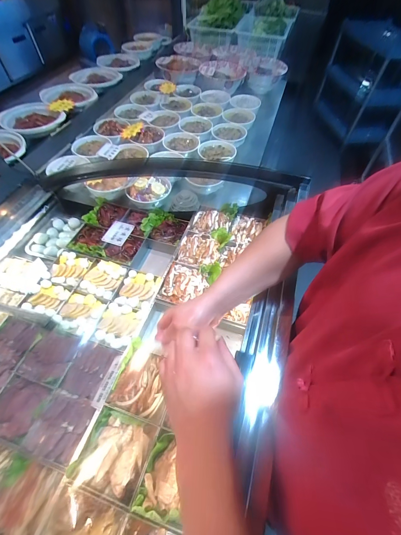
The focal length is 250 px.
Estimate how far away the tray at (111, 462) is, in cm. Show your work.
Endpoints: (126, 414), (95, 492)
Real size ≈ 15.4 cm
Size in the image = √((126 − 95)² + (492 − 414)²) = 84 px
Distance = focal length × real size / size in the image = 250 × 15.4 / 84 = 45.8 cm
